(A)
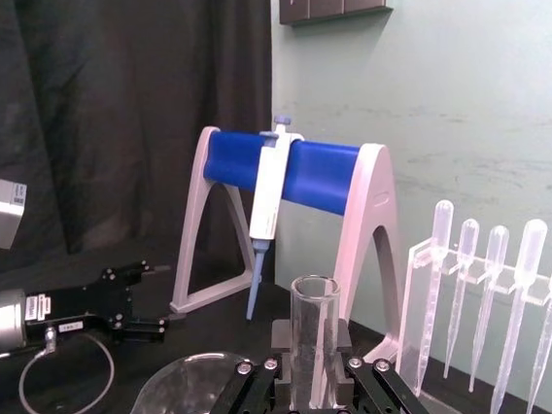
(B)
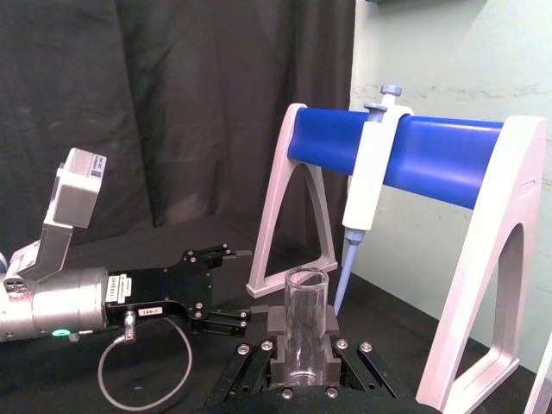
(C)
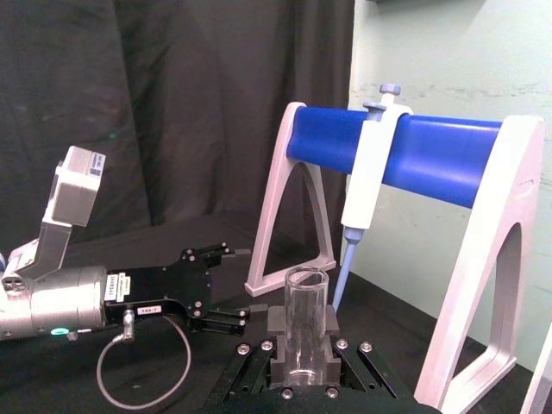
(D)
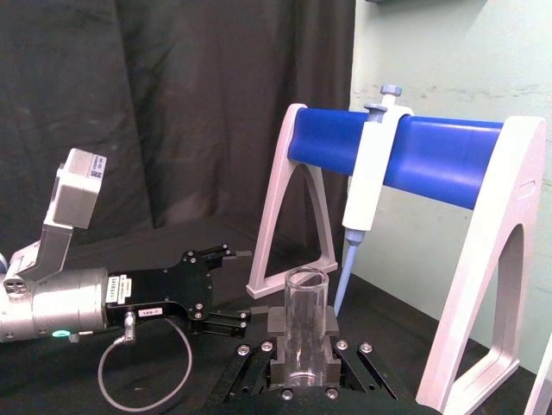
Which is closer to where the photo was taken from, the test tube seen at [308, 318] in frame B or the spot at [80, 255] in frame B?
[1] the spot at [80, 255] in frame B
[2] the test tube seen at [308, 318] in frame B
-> [2]
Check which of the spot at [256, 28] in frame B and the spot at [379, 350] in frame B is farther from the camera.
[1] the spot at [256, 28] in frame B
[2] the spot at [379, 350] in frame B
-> [1]
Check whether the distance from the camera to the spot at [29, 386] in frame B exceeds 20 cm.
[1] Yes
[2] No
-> [1]
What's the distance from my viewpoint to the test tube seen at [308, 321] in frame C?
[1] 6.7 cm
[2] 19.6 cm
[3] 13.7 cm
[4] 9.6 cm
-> [3]
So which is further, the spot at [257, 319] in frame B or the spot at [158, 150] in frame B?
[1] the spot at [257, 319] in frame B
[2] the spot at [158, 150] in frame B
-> [2]
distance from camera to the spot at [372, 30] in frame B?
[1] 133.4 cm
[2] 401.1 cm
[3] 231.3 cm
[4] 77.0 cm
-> [4]
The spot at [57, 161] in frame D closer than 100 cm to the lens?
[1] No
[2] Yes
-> [2]
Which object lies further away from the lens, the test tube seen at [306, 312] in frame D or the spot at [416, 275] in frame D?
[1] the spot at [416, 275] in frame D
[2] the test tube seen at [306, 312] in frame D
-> [1]
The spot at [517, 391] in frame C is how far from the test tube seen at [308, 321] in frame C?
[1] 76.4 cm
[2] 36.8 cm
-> [2]
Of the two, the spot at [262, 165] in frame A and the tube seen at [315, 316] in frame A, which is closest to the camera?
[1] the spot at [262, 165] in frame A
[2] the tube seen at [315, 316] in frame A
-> [2]
